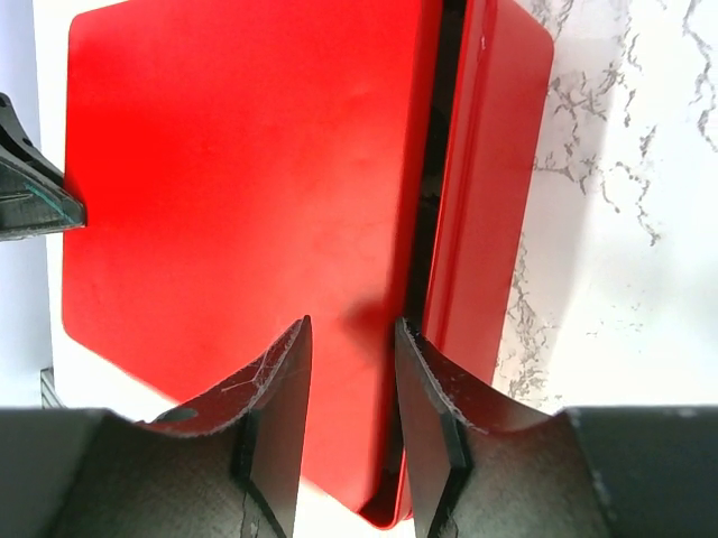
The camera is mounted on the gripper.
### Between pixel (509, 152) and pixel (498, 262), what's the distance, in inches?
Roughly 1.7 in.

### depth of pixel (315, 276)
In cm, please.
16.5 cm or so.

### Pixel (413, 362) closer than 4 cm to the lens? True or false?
False

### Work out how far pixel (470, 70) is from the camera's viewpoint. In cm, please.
Close to 12.6 cm.

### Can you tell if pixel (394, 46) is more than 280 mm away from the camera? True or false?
False

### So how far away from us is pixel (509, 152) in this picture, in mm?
Around 157 mm.

